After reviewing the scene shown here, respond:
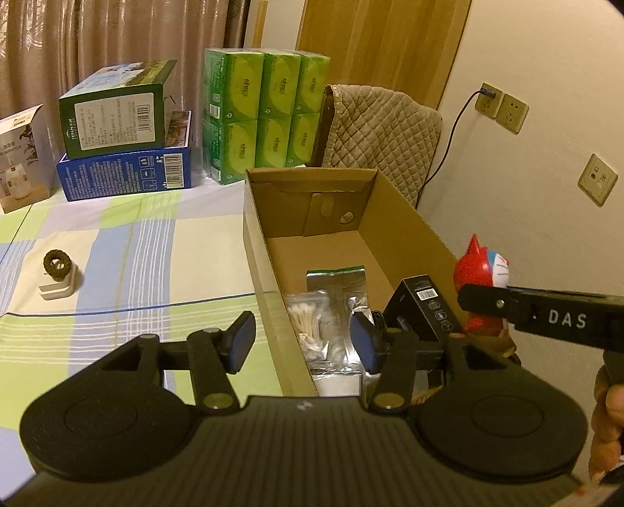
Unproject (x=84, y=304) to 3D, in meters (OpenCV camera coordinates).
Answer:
(-0.303, 0.078, 0.313)

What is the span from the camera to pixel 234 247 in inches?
17.61

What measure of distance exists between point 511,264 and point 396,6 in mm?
749

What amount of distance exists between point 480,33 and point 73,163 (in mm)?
1063

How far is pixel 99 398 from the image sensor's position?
0.163 ft

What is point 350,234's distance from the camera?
51.3 cm

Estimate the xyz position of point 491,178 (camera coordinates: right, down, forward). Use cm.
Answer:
(51.9, -19.2, 67.3)

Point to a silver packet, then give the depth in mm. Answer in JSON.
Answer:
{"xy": [337, 289], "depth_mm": 357}

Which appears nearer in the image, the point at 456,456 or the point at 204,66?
the point at 456,456

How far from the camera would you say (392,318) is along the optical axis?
1.198ft

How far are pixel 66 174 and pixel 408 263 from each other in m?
0.62

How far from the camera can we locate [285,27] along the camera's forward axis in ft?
1.99

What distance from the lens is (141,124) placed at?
0.41m

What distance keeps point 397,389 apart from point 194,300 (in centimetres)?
34.6

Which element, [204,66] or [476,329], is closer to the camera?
[476,329]

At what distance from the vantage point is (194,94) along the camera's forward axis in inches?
48.51

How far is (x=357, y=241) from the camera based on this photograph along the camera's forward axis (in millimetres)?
502

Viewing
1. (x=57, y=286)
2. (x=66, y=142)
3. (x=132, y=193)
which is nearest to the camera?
(x=57, y=286)
